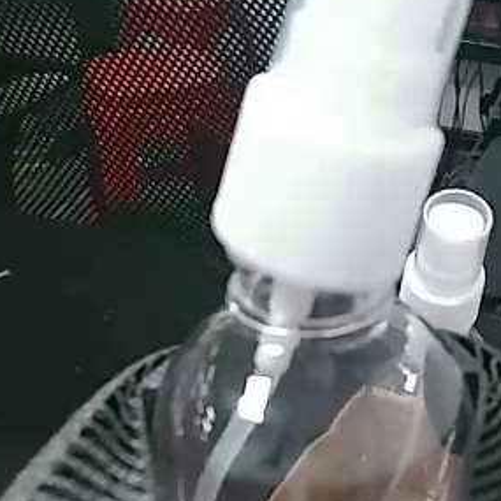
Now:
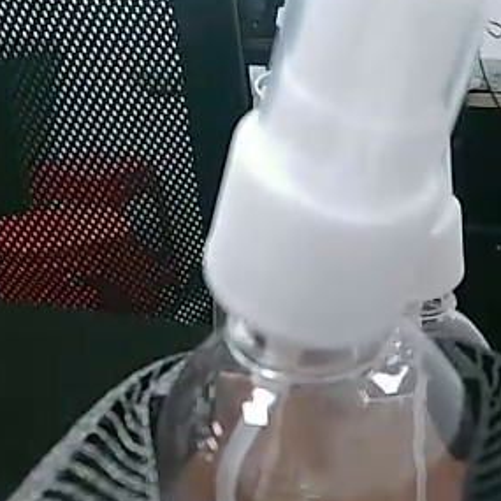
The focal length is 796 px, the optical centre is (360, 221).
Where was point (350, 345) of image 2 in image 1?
moved
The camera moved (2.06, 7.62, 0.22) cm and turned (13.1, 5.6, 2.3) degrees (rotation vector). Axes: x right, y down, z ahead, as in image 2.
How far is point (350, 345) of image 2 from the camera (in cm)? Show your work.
In image 1: it moved, so can't triangulate
Depth by eye ≈ 9.8 cm
